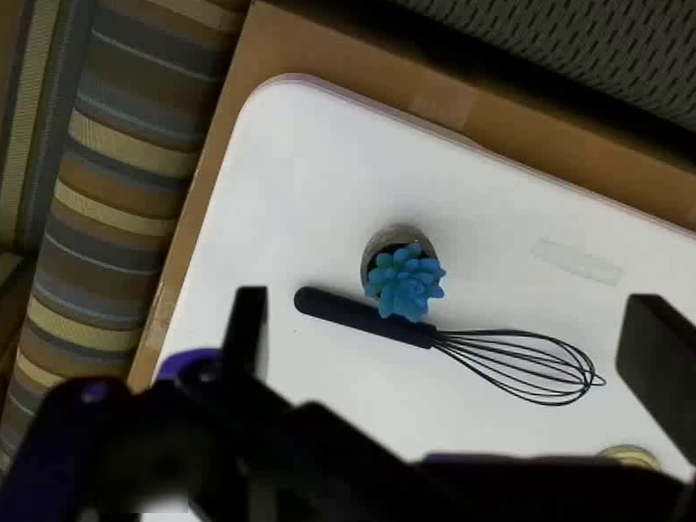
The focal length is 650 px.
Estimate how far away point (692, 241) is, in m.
0.539
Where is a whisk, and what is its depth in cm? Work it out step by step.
Position in the image: (540, 370)
Opposite edges: (294, 304), (602, 385)
Apparent size = √((602 - 294)² + (385 - 304)²) = 318 px
Physical size ≈ 29.1 cm
Depth = focal length × physical size / apparent size = 650 × 29.1 / 318 = 59.5 cm
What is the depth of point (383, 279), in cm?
48.5
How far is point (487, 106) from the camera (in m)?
0.541
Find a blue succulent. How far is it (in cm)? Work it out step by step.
Position in the image: (406, 274)
Opposite edges: (378, 309), (427, 257)
Apparent size = √((427 - 378)² + (309 - 257)²) = 71 px
Physical size ≈ 5.4 cm
Depth = focal length × physical size / apparent size = 650 × 5.4 / 71 = 49.4 cm
